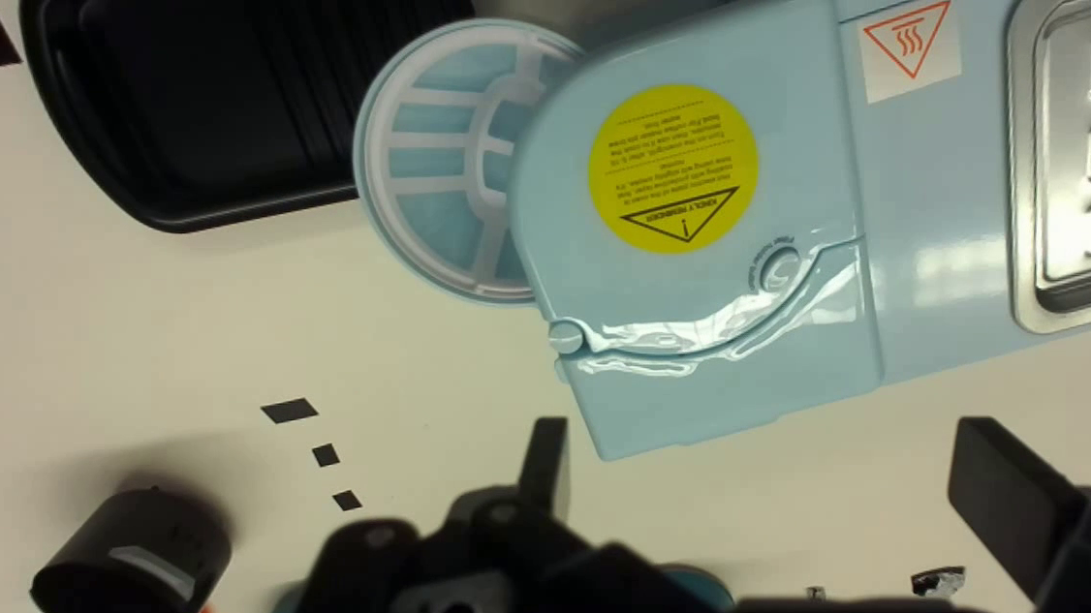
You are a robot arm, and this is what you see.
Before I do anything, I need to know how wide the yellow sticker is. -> 6.4 cm
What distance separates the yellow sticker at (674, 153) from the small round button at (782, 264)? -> 6.4 cm
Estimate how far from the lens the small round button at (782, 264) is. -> 29.0 cm
